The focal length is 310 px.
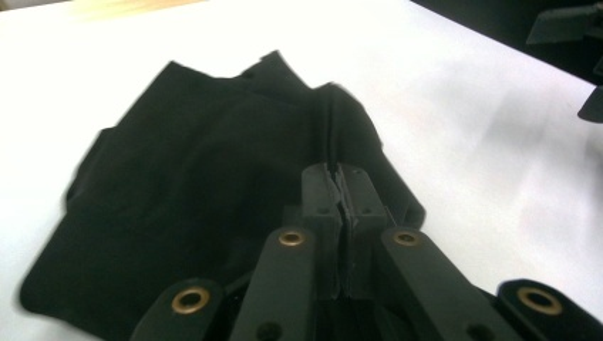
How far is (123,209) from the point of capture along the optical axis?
169mm

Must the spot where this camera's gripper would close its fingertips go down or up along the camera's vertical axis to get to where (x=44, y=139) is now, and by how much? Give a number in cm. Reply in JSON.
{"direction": "up", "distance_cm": 2.8}

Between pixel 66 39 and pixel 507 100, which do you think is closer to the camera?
pixel 66 39

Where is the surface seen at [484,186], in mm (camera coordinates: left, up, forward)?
(-146, -13, 246)

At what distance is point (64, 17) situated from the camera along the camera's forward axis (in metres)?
0.329

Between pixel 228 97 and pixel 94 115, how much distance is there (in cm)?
10.0

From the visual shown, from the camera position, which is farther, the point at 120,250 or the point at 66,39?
the point at 66,39

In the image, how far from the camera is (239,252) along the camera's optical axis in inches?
6.54

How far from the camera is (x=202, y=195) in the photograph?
181mm

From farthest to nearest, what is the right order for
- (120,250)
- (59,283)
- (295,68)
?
(295,68), (120,250), (59,283)

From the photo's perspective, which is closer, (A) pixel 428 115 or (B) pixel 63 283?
(B) pixel 63 283

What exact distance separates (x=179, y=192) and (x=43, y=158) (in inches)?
3.81

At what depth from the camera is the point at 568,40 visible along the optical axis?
0.814 ft

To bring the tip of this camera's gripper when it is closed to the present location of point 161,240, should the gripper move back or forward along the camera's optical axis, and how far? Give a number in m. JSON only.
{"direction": "forward", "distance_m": 0.050}

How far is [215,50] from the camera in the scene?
0.304 m

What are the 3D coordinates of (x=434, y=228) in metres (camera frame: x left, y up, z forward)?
(-0.092, -0.040, 0.212)

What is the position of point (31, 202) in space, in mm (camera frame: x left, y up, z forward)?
(155, -18, 175)

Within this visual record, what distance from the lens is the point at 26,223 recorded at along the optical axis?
16.7cm

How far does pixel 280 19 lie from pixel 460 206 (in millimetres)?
290

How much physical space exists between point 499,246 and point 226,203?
0.187 m

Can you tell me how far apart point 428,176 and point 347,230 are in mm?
185

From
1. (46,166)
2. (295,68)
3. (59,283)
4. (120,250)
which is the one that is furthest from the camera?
(295,68)

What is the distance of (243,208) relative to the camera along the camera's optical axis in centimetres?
18.0

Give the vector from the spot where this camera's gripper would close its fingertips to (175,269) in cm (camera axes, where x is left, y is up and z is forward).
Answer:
(7.4, -4.3, 4.3)

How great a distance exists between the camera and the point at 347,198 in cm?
8.8

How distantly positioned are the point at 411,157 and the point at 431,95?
0.336 feet

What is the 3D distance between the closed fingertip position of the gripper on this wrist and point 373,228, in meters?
0.037
